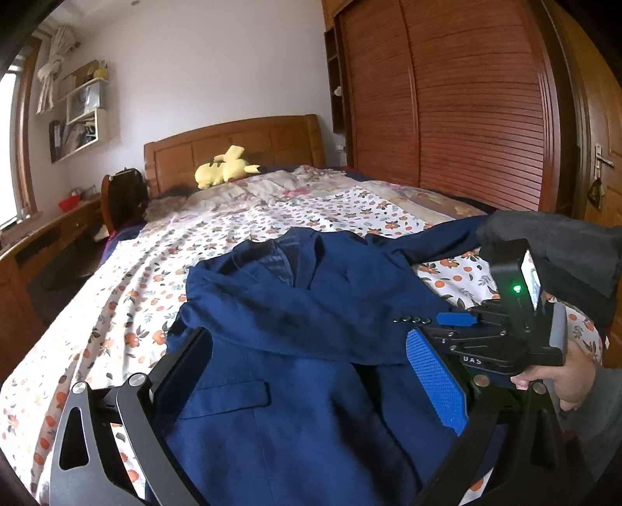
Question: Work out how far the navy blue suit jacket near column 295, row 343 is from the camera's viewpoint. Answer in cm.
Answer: Close to 30.6 cm.

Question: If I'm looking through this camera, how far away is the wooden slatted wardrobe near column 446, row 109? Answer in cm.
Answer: I'd say 75.2 cm.

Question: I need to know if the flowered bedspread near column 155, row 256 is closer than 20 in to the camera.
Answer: No

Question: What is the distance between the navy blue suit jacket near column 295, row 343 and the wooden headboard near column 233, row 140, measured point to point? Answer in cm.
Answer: Around 180.9 cm, point to point.

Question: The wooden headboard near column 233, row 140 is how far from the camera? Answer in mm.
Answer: About 1649 mm from the camera.

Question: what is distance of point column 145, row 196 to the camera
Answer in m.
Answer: Point column 145, row 196 sits about 1.509 m away.

